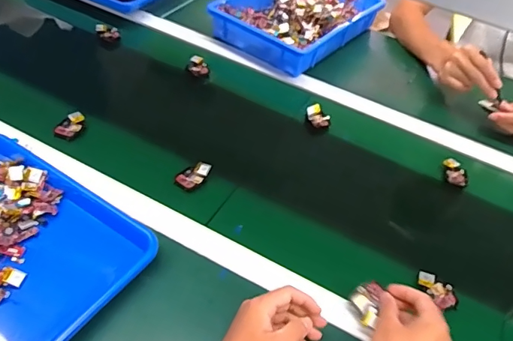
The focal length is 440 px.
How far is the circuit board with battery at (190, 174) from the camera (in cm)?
67.1
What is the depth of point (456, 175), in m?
0.733
